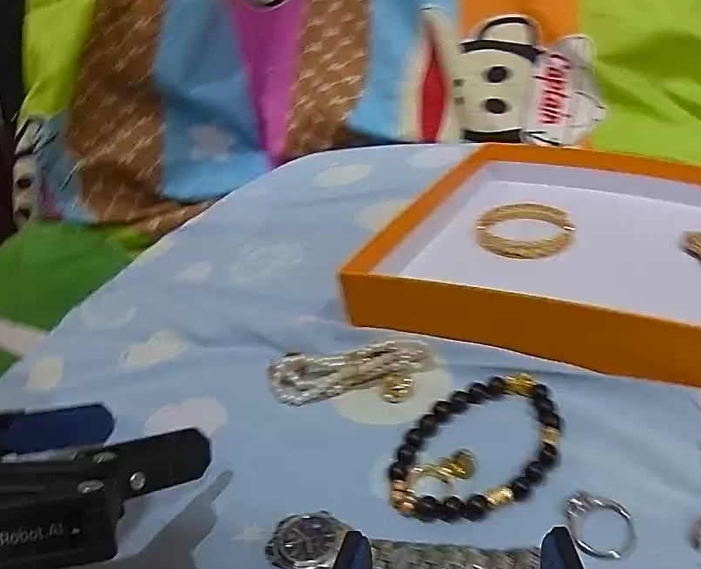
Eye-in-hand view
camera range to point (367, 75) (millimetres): 607
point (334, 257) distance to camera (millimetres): 334
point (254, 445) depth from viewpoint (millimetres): 210
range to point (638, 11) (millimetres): 452
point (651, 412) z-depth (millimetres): 171
